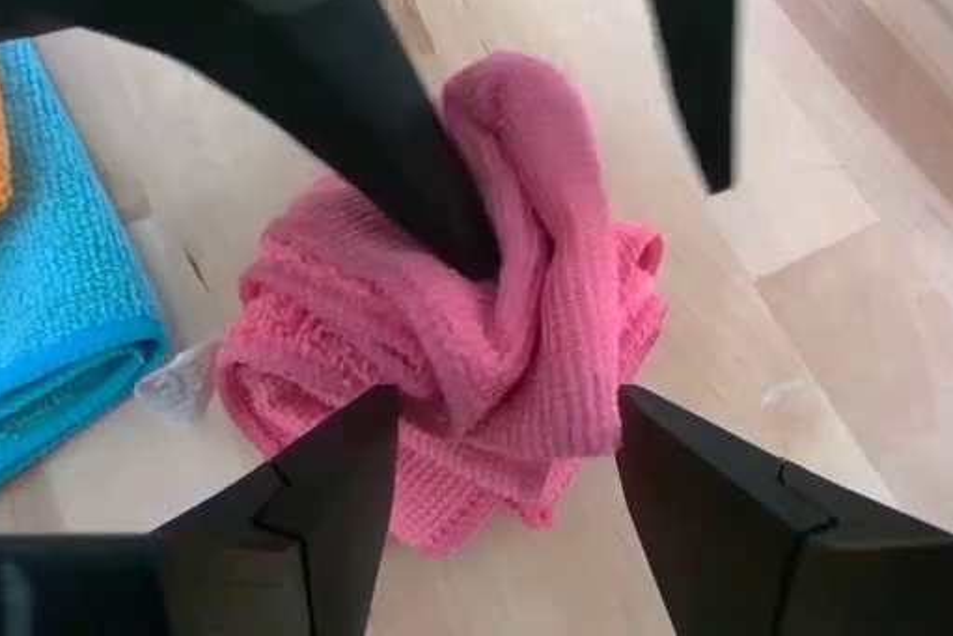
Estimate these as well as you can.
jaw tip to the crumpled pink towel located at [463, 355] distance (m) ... 0.021
